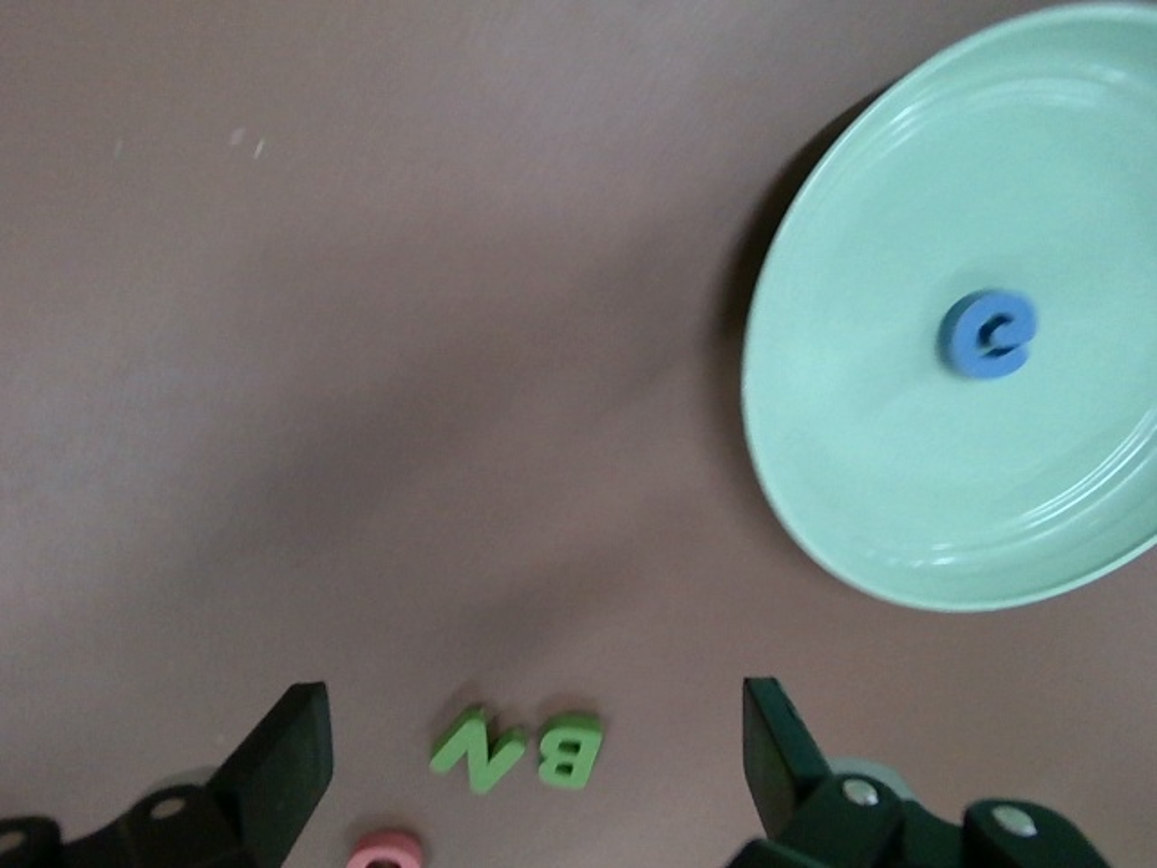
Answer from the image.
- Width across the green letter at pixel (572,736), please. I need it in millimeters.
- Roughly 24 mm.
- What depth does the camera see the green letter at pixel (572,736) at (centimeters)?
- About 29 cm from the camera.
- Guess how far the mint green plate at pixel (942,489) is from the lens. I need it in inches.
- It's roughly 10 in from the lens.
